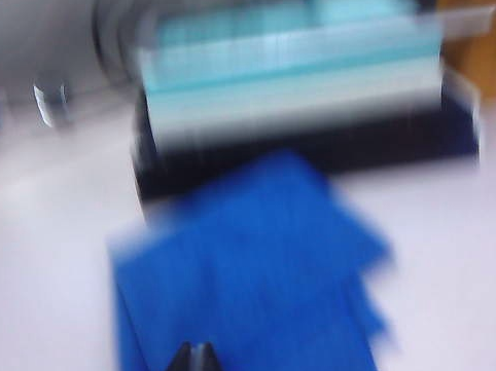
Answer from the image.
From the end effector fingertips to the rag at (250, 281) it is 22.3 cm.
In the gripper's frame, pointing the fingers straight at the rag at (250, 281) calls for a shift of 1.3 cm to the right and 14.8 cm down.
